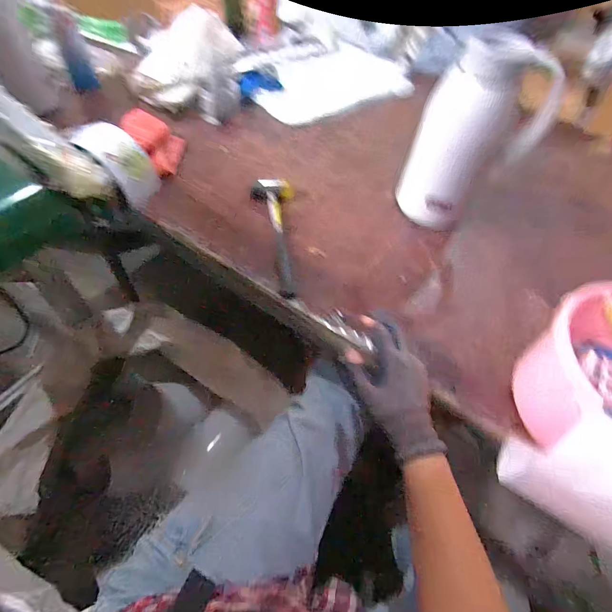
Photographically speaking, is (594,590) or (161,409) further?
(161,409)

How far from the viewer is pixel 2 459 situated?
627 mm

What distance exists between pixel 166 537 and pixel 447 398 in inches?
15.86

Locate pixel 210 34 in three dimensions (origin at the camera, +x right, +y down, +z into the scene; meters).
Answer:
(-0.221, -0.629, 0.810)

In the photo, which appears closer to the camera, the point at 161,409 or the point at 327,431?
the point at 327,431

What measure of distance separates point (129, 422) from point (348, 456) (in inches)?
24.30

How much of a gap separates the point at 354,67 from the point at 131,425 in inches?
48.35

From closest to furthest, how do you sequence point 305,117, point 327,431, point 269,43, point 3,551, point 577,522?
1. point 577,522
2. point 327,431
3. point 3,551
4. point 305,117
5. point 269,43

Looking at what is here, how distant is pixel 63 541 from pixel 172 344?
0.463 metres

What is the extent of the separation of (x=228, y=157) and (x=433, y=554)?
2.509ft

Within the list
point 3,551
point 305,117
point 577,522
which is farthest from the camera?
point 305,117

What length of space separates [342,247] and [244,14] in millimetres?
920

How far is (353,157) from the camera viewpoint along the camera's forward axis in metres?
0.814

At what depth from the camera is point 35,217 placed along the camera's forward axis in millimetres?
380

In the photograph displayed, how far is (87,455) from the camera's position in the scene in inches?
32.15

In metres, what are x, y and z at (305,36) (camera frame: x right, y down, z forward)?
(-0.001, -0.850, 1.107)

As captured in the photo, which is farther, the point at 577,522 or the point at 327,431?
the point at 327,431

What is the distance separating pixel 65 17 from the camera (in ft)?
2.643

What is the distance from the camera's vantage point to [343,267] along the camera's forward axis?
1.984 feet

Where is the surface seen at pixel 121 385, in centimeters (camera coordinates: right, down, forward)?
(-46.6, 20.2, 88.6)

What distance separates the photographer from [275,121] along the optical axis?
33.69 inches

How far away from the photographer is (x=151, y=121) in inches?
28.00

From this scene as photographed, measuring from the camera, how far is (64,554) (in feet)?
2.398
